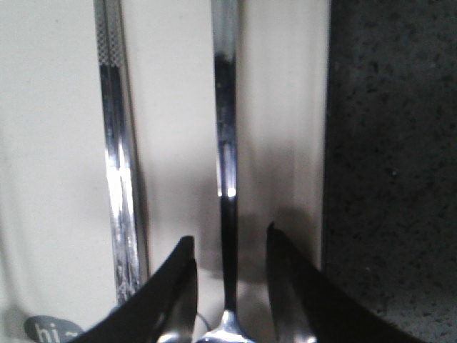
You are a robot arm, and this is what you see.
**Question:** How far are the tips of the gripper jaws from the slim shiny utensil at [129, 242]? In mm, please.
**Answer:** 46

